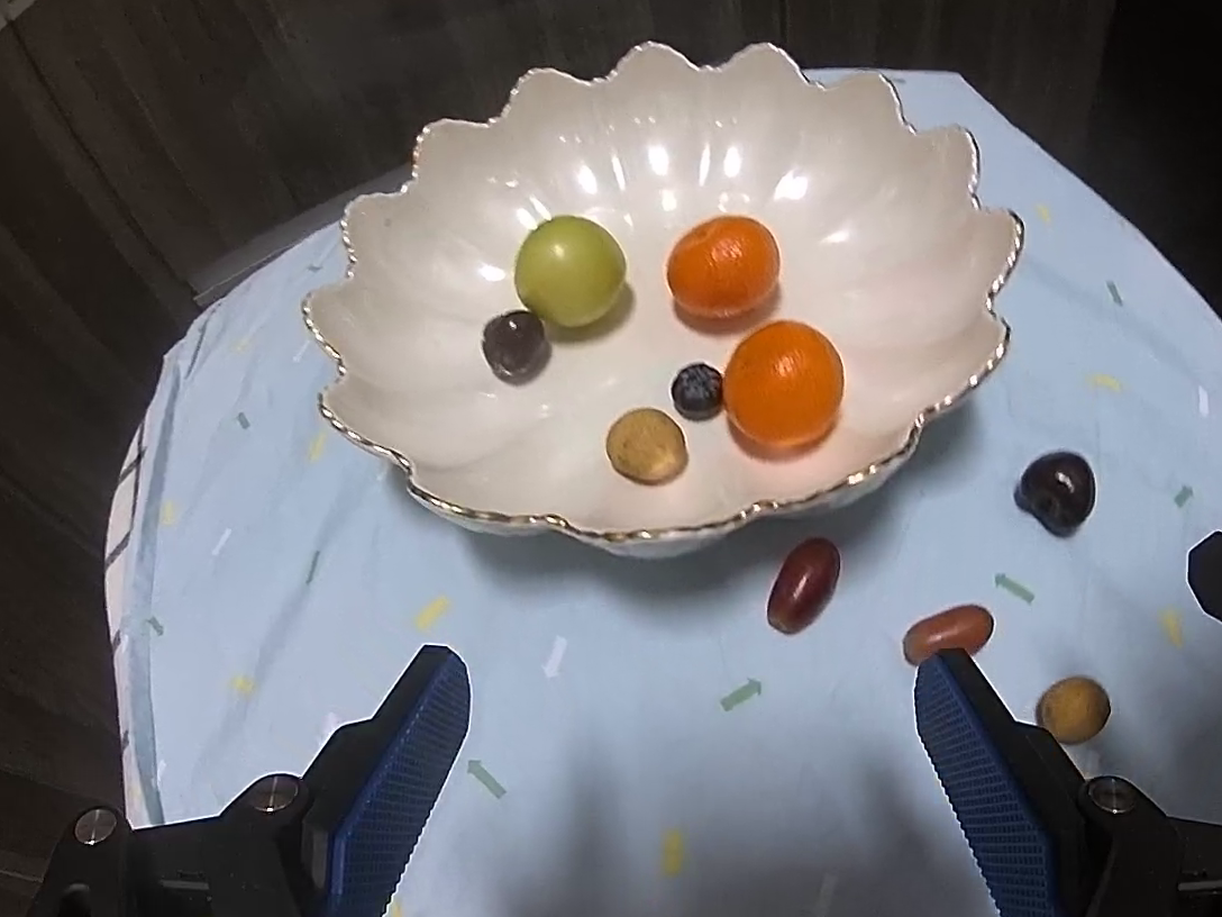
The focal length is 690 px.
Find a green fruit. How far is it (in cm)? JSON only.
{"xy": [571, 264], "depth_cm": 27.2}
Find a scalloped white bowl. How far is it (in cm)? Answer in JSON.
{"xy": [895, 259], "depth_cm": 29.1}
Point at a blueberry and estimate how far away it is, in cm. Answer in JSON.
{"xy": [695, 386], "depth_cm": 26.4}
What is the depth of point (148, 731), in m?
0.219
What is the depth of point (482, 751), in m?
0.215
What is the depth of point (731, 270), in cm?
26.9
